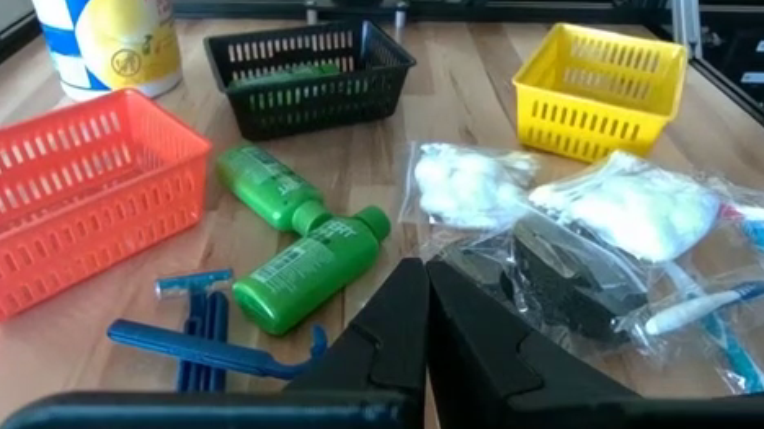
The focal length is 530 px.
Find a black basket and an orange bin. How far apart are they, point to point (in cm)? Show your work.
Black basket: pixel (309, 105), depth: about 42.3 cm
Orange bin: pixel (39, 199), depth: about 35.4 cm
Offset in the image plane: about 18.9 cm
Depth offset = 42.3 - 35.4 = 6.9 cm
Straight-line distance = sqrt(offset in the image plane^2 + depth offset^2) = sqrt(18.9^2 + 6.9^2) = 20.1 cm
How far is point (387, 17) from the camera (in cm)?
65.6
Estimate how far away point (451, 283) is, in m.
0.094
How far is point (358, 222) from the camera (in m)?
0.314
